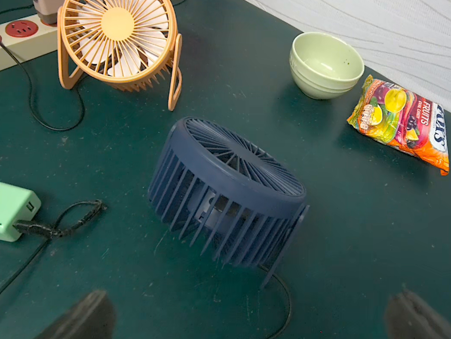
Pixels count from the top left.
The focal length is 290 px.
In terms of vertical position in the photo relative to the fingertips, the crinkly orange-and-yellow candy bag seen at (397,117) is further up.
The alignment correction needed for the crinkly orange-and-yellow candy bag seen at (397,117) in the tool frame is 22.2 cm right and 6.9 cm down.
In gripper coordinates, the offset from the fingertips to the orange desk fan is 15.8 cm left, 4.1 cm up and 30.9 cm forward.
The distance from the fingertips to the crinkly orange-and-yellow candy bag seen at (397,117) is 41.5 cm.
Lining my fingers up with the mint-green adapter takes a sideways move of 22.3 cm left.
